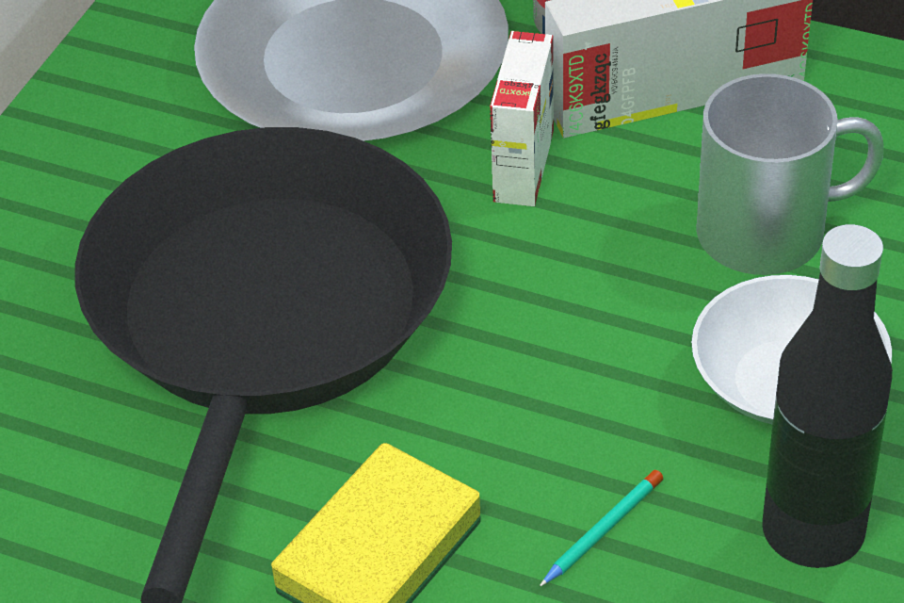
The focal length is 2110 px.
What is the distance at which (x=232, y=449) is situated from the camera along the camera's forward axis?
123.6 cm

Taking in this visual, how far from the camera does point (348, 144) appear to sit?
1.414 meters

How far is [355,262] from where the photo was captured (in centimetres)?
139.1

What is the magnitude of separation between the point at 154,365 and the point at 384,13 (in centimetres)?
37.1

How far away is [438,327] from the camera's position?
135.3cm

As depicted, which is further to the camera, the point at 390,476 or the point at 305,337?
the point at 305,337

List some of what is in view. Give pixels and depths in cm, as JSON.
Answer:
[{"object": "sponge", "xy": [379, 534], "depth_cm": 120.6}, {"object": "box", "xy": [664, 54], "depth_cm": 144.4}]

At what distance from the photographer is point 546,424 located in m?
1.294

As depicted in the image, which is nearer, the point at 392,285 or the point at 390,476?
the point at 390,476

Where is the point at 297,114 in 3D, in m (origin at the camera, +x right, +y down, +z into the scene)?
(-0.109, -0.131, 1.487)

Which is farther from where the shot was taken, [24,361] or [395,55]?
[395,55]

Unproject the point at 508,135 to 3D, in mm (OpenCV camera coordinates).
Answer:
(37, -109, 1383)

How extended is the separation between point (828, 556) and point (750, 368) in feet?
0.501

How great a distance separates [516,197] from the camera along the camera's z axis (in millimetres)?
1422

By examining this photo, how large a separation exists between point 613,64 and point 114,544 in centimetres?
47.4

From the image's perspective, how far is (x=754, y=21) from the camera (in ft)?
4.746

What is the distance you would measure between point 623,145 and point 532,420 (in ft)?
0.843

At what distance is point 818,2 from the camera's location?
1.778m
